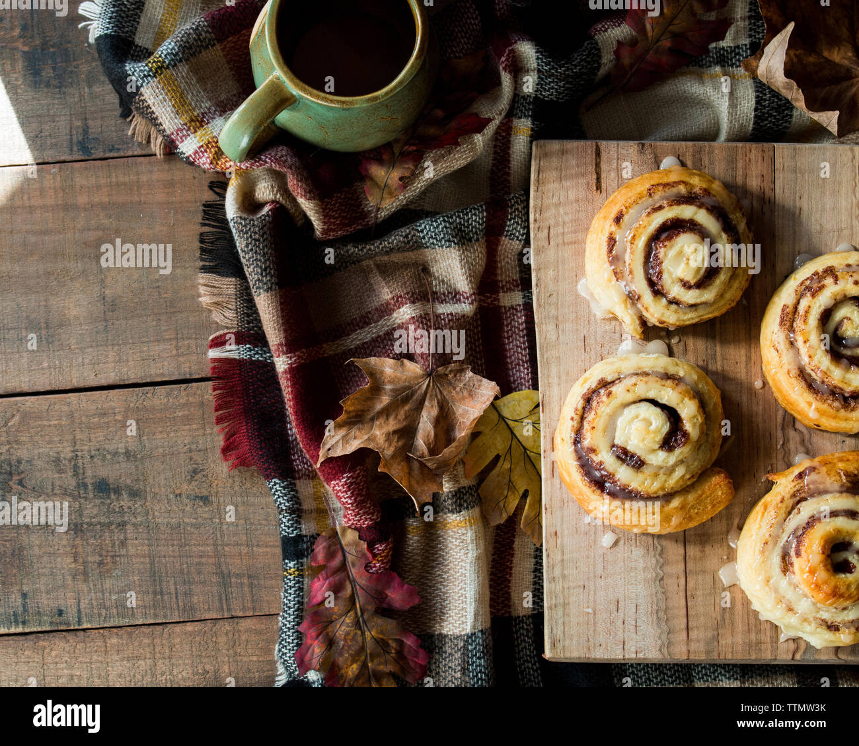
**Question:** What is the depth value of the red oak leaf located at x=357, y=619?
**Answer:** 562 mm

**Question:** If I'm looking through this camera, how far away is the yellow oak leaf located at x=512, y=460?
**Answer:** 560 mm

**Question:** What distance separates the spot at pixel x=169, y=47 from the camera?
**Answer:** 538 mm

